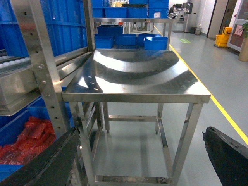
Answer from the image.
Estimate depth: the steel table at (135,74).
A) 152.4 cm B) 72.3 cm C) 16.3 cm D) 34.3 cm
B
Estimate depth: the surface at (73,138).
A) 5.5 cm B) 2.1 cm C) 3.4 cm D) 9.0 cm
D
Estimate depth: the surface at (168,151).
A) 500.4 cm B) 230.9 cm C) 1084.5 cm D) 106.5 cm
D
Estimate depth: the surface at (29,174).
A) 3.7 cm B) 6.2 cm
B
